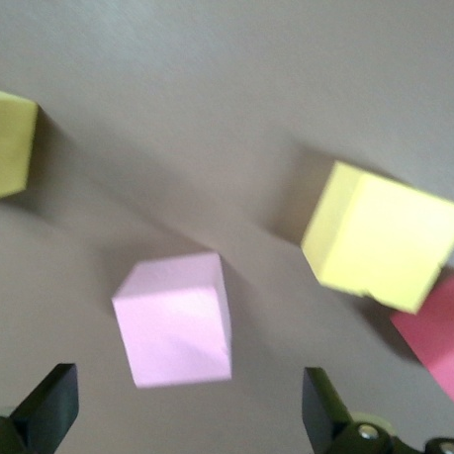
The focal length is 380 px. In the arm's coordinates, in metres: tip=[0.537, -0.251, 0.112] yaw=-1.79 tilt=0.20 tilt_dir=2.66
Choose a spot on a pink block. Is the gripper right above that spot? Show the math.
Pink block: pixel (170, 302)
Going straight down, the gripper lands at: (201, 323)
Offset right in the picture ≈ -0.017 m
Offset up in the picture ≈ 0.014 m
Picture right, in the arm's axes = (cos(yaw), sin(yaw)) = (cos(-1.79), sin(-1.79)) = (-0.217, -0.976)
Picture up, in the arm's axes = (-sin(yaw), cos(yaw)) = (0.976, -0.217)
Move = offset right × picture right + offset up × picture up = -0.017 × (-0.217, -0.976) + 0.014 × (0.976, -0.217) = (0.017, 0.014) m
New position = tip + move = (0.537, -0.251) + (0.017, 0.014) = (0.554, -0.237) m
Distance to move = √(0.017² + 0.014²) = 0.022 m
Lined up (within 0.02 m)? 0.022 ≥ 0.02, so no
